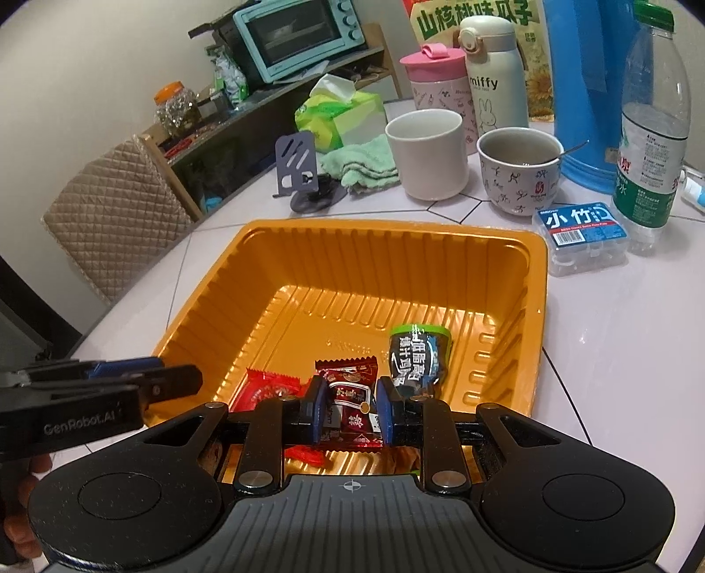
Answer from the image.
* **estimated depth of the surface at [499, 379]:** 0.182 meters
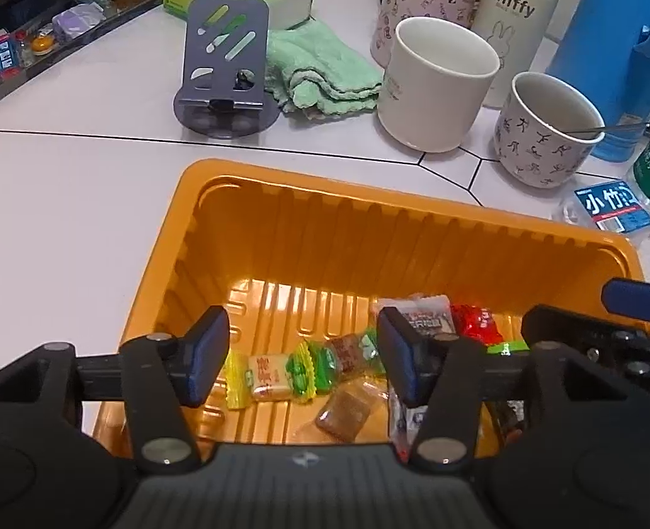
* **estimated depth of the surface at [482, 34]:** 0.375 meters
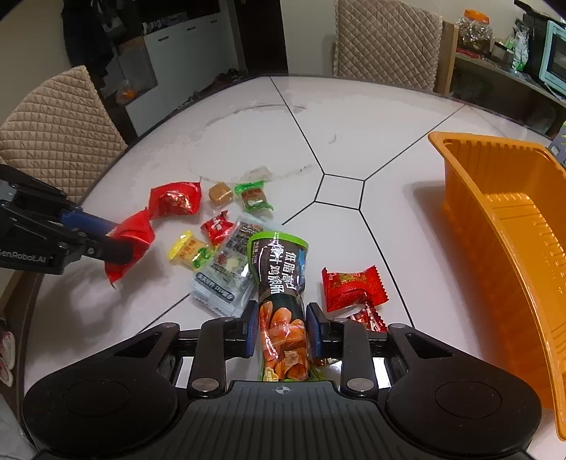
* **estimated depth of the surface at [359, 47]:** 0.816 meters
